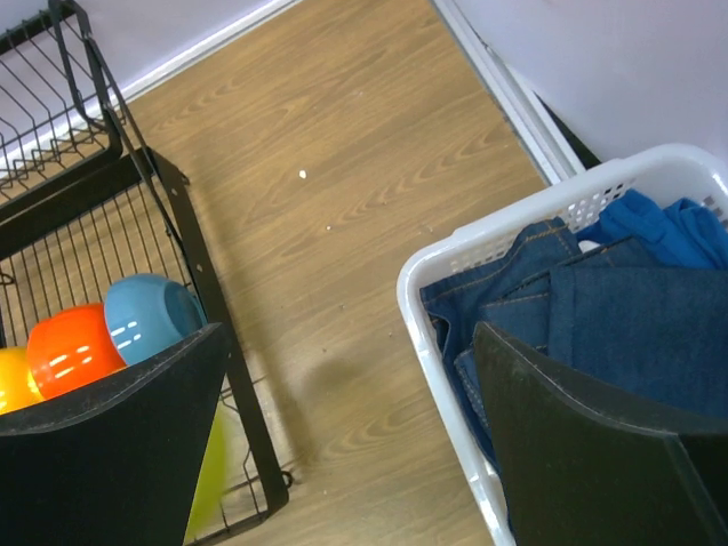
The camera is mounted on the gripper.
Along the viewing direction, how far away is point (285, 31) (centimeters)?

56.9 centimeters.

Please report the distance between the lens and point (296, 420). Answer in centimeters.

46.1 centimeters.

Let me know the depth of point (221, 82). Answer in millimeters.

574 millimeters.

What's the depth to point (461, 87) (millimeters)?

498 millimeters.

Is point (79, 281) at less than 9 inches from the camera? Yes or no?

No.

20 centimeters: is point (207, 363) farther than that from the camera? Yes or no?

No.

